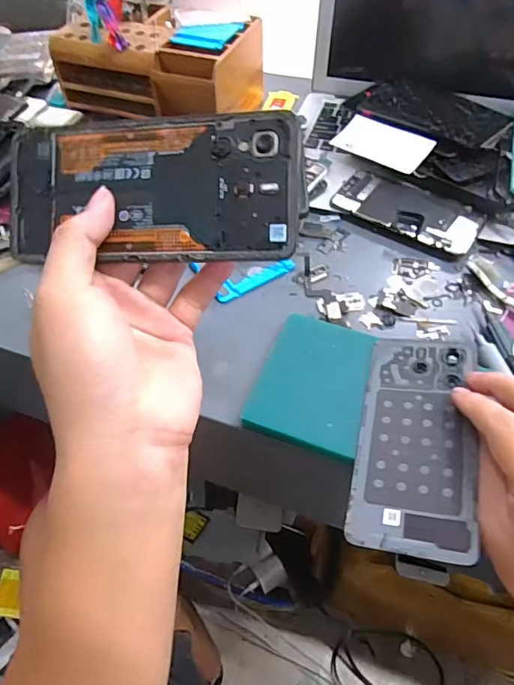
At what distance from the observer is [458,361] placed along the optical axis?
0.347 meters

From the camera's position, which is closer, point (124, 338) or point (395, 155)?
point (124, 338)

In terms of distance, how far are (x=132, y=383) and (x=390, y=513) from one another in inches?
7.05

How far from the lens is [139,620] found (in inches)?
9.58

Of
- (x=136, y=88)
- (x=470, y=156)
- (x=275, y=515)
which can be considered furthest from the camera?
(x=275, y=515)

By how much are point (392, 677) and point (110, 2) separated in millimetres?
1074

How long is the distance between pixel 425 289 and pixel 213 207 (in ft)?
0.837

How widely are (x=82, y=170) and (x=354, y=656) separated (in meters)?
0.930

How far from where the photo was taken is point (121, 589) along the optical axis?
0.776 feet

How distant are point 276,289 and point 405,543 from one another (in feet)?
0.789

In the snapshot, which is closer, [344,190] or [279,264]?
[279,264]

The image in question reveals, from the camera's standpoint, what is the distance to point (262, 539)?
757 millimetres

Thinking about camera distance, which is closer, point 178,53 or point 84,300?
point 84,300

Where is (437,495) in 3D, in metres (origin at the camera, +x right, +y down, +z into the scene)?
(0.110, 0.093, 0.291)

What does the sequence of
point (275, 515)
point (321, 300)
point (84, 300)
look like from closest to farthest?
point (84, 300) → point (321, 300) → point (275, 515)

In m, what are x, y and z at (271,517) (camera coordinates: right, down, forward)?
(0.023, 0.281, 0.765)

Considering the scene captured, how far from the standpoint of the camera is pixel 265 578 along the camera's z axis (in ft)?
2.366

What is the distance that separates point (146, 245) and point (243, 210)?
0.181 ft

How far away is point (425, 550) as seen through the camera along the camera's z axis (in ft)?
0.899

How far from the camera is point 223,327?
41.8cm

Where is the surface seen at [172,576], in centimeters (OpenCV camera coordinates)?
(-4.5, 12.4, 25.3)

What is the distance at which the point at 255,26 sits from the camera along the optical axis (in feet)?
1.782

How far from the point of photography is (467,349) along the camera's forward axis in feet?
1.146
